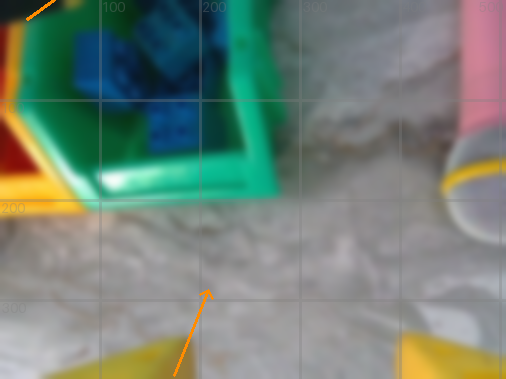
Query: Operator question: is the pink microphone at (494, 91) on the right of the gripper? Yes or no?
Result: yes
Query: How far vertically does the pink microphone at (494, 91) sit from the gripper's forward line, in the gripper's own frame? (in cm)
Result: up 5.6 cm
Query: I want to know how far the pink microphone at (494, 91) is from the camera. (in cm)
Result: around 16.5 cm
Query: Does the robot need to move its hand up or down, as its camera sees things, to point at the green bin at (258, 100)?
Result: up
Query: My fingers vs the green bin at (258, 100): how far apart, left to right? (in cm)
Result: left 1.5 cm
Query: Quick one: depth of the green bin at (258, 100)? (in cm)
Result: around 15.6 cm
